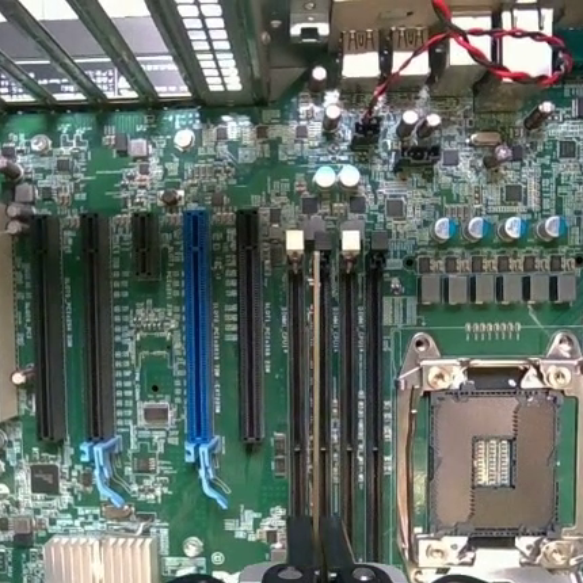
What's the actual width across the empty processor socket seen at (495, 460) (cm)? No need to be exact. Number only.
5
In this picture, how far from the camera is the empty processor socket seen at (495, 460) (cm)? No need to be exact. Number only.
21
